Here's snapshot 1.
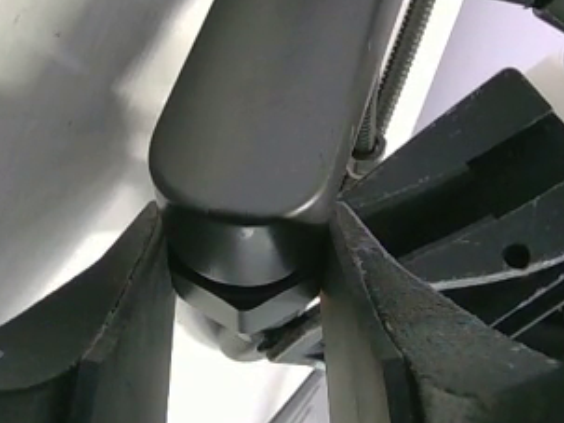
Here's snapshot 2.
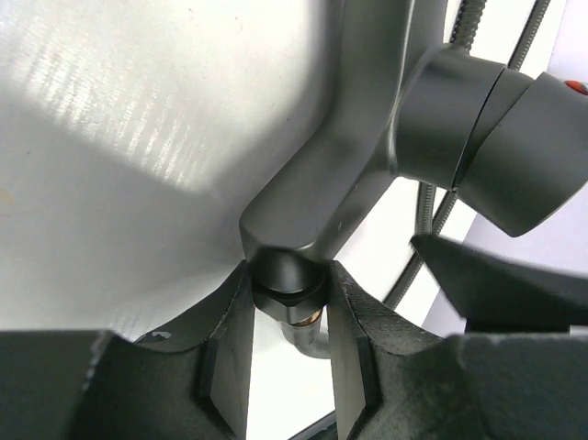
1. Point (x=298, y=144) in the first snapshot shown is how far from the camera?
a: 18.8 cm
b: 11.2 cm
b
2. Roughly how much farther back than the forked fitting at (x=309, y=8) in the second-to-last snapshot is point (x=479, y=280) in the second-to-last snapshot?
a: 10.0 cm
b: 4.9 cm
a
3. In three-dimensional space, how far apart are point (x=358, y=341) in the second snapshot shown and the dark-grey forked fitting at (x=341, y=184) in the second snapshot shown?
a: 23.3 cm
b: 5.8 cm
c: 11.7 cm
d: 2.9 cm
b
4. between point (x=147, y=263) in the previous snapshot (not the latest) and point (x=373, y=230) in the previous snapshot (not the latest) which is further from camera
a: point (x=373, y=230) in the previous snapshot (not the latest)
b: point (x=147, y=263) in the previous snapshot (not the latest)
a
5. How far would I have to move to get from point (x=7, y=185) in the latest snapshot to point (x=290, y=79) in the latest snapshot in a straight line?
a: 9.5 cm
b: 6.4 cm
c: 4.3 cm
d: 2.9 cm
a
